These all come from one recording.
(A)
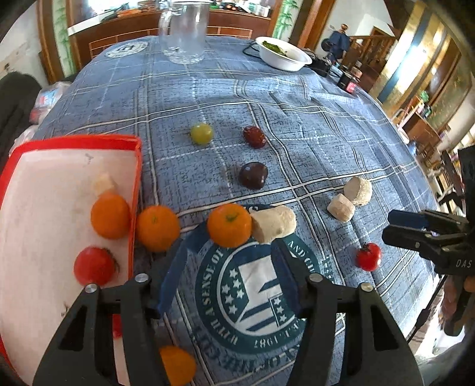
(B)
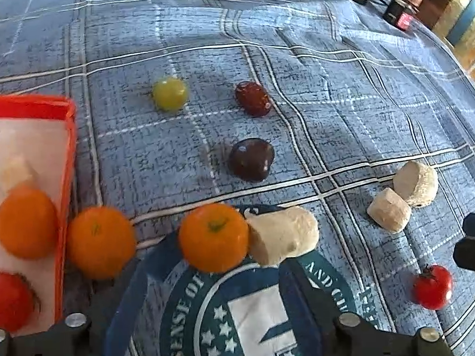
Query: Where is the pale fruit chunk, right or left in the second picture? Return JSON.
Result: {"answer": "right"}
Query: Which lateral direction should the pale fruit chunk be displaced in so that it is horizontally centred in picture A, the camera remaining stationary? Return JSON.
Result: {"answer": "left"}
